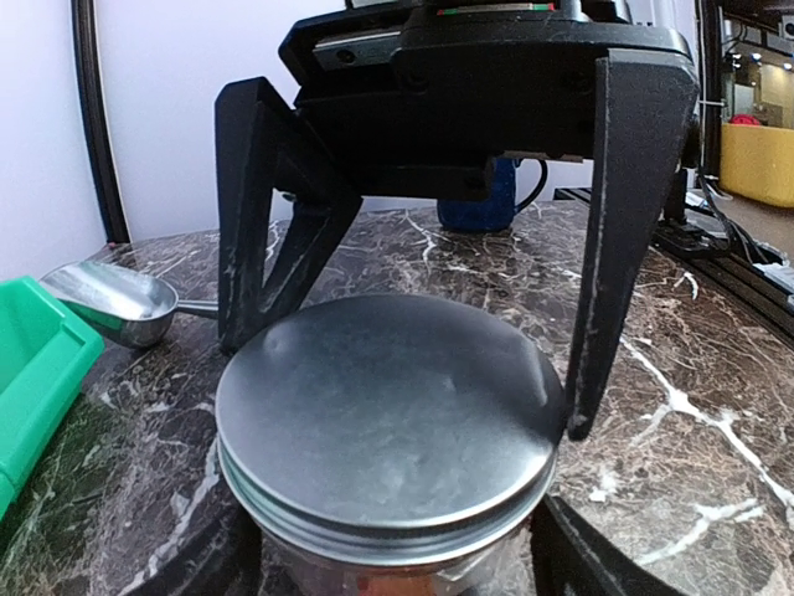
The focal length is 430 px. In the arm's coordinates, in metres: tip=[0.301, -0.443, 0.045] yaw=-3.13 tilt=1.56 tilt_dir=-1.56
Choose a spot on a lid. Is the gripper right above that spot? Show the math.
Lid: at (403, 415)
Spot straight below the gripper: (397, 524)
Error right in the picture: about 0.004 m
Error up in the picture: about 0.005 m
Picture right, in the arm's axes = (cos(yaw), sin(yaw)) = (cos(-3.13), sin(-3.13)) = (-1.000, -0.012)
Picture up, in the arm's axes = (-sin(yaw), cos(yaw)) = (0.012, -1.000)
Move = error right * picture right + error up * picture up = 0.004 * (-1.000, -0.012) + 0.005 * (0.012, -1.000) = (-0.004, -0.005) m
Target = tip + move = (0.301, -0.443) + (-0.004, -0.005) = (0.297, -0.448) m
Length of the move = sqrt((-0.004)^2 + (-0.005)^2) = 0.006 m
Lined up (within 0.02 m)? 0.006 < 0.02, so yes
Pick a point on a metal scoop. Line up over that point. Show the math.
Metal scoop: at (128, 304)
Spot straight below the gripper: (397, 524)
Error right in the picture: about -0.187 m
Error up in the picture: about 0.174 m
Picture right, in the arm's axes = (cos(yaw), sin(yaw)) = (cos(-3.13), sin(-3.13)) = (-1.000, -0.012)
Picture up, in the arm's axes = (-sin(yaw), cos(yaw)) = (0.012, -1.000)
Move = error right * picture right + error up * picture up = -0.187 * (-1.000, -0.012) + 0.174 * (0.012, -1.000) = (0.189, -0.172) m
Target = tip + move = (0.301, -0.443) + (0.189, -0.172) = (0.490, -0.615) m
Length of the move = sqrt(0.189^2 + (-0.172)^2) = 0.256 m
Lined up before the move (within 0.02 m)? 0.256 >= 0.02, so no
